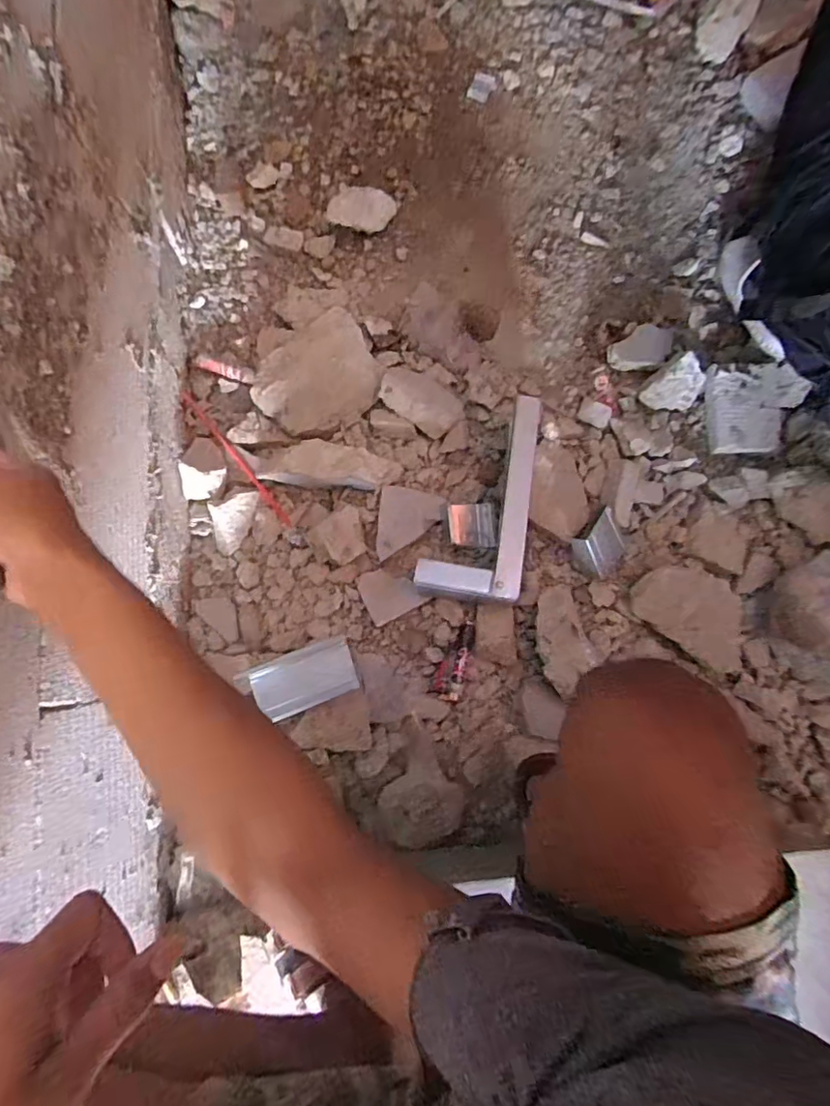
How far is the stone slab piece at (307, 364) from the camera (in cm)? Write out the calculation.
Endpoints: (262, 413), (369, 347)
Real size ≈ 19.4 cm
Size in the image = √((369 − 262)² + (413 − 347)²) = 126 px
Focal length ≈ 550 px
Depth = focal length × real size ÷ size in the image = 550 × 19.4 ÷ 126 = 84.7 cm
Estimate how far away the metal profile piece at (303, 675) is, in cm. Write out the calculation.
Endpoints: (255, 702), (353, 659)
Real size ≈ 14.2 cm
Size in the image = √((353 − 255)² + (702 − 659)²) = 107 px
Depth = focal length × real size ÷ size in the image = 550 × 14.2 ÷ 107 = 73.0 cm
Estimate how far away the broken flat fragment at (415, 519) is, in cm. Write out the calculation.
Endpoints: (387, 486), (387, 559)
Real size ≈ 11.1 cm
Size in the image = 559 − 486 = 73 px
Depth = focal length × real size ÷ size in the image = 550 × 11.1 ÷ 73 = 83.6 cm
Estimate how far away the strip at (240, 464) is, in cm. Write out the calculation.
Endpoints: (182, 396), (291, 523)
Real size ≈ 25.6 cm
Size in the image = √((291 − 182)² + (523 − 396)²) = 167 px
Depth = focal length × real size ÷ size in the image = 550 × 25.6 ÷ 167 = 84.3 cm
